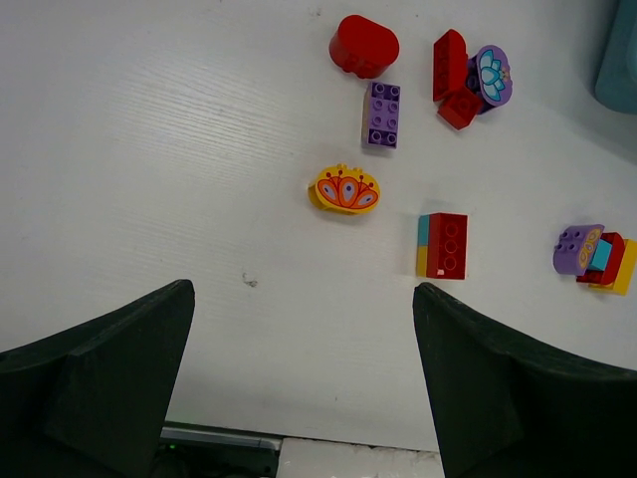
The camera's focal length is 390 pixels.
Query: If a scanner read this picture from top to bottom, which of the yellow brick seen at (620, 286) or the yellow-orange lego seen at (341, 189) would get scanned last?
Result: The yellow brick
Query: For someone facing the camera, would it be right to tell them the yellow brick seen at (620, 286) is on their left compared to the yellow-orange lego seen at (341, 189)?
Result: Yes
Query: Within the frame, could more equal-width items be lined up side by side to the left of the yellow brick seen at (620, 286) than to its right?
Result: Yes
Query: If a robot used the purple brick seen at (578, 241)'s position as its estimate of where the yellow-orange lego seen at (341, 189) is, which way would that estimate be off in the image, right or left?
Result: Right
Query: Panning which way, left or right, would carry the purple brick seen at (578, 241) out of view before it ever reaches the centre?
Result: Left
Query: After a quarter turn clockwise of the image, which of the yellow brick seen at (620, 286) or the yellow-orange lego seen at (341, 189) lies closer to the left edge?
Result: The yellow brick
